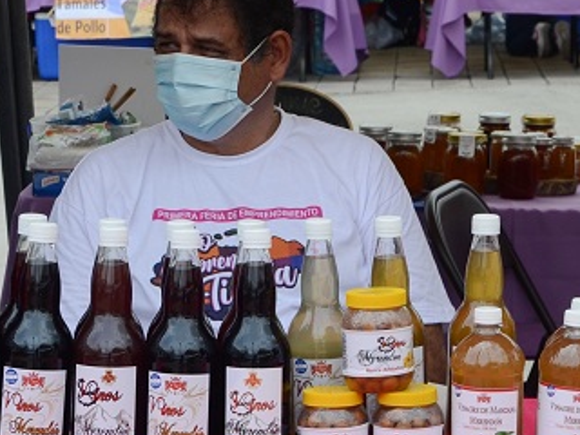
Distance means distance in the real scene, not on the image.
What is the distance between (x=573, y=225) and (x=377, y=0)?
9.27 meters

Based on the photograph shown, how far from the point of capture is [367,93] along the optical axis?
11.5 m

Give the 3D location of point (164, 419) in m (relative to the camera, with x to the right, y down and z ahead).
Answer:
(-0.15, 0.25, 2.23)

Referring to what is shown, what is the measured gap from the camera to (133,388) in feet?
7.25

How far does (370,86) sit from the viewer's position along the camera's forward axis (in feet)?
39.0

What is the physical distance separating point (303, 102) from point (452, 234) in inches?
55.1

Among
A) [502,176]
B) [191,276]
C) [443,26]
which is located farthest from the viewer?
[443,26]

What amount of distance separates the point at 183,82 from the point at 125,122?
6.55 feet

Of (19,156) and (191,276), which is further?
(19,156)

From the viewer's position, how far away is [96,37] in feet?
21.1

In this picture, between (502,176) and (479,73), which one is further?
(479,73)

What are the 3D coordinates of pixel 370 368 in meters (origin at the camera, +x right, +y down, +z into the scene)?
(0.10, 0.19, 2.19)

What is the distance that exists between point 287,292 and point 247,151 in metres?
0.28

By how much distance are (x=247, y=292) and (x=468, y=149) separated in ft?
9.72

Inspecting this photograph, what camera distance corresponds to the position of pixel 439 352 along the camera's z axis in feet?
10.1

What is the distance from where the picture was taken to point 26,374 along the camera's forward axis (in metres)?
2.21

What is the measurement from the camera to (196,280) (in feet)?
7.21

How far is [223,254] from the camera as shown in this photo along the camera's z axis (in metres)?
3.06

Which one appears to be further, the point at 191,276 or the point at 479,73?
the point at 479,73

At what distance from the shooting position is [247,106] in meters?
3.11

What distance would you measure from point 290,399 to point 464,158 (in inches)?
114

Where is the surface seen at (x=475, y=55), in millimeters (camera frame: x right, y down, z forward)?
(1409, -1237, 13534)

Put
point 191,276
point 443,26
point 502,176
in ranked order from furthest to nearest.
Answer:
point 443,26 > point 502,176 > point 191,276
